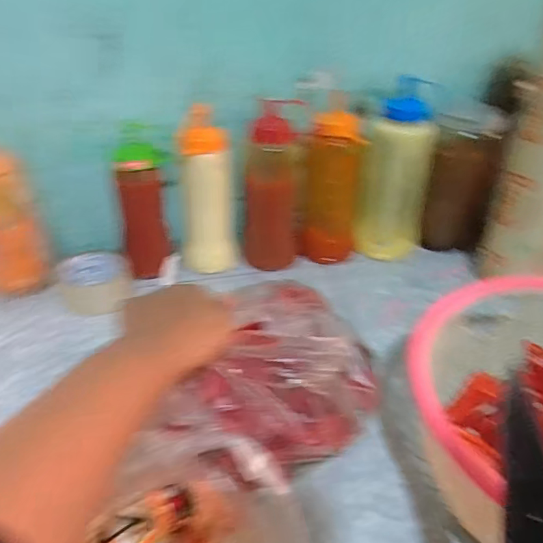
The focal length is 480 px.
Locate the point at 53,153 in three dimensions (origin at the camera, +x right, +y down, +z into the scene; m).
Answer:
(-0.284, -0.154, 0.626)

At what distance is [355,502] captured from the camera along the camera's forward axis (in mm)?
407

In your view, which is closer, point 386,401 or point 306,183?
point 386,401

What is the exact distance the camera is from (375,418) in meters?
0.48

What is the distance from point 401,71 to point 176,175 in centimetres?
33.8

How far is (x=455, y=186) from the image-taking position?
27.44 inches

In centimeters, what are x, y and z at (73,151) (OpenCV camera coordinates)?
(-25.9, -15.7, 62.8)

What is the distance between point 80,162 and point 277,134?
264 mm

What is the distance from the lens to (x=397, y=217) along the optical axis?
68.7 cm

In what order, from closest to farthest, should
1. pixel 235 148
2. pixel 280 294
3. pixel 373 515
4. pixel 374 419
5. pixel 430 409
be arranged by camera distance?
1. pixel 430 409
2. pixel 373 515
3. pixel 374 419
4. pixel 280 294
5. pixel 235 148

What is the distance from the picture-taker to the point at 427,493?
1.375ft

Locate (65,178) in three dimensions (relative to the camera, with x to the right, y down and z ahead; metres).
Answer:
(-0.276, -0.124, 0.643)

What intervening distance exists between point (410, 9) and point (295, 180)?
264 millimetres

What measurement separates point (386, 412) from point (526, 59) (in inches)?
17.05

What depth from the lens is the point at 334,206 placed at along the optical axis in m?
0.70

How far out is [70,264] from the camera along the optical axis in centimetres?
64.5

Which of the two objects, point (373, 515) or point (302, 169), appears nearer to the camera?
point (373, 515)

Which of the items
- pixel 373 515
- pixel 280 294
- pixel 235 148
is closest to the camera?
pixel 373 515

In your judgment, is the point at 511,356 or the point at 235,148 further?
the point at 235,148

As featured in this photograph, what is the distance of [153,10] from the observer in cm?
54.8

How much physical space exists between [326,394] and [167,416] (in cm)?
12.9

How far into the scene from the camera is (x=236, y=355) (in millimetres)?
387

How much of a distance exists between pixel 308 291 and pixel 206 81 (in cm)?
29.2
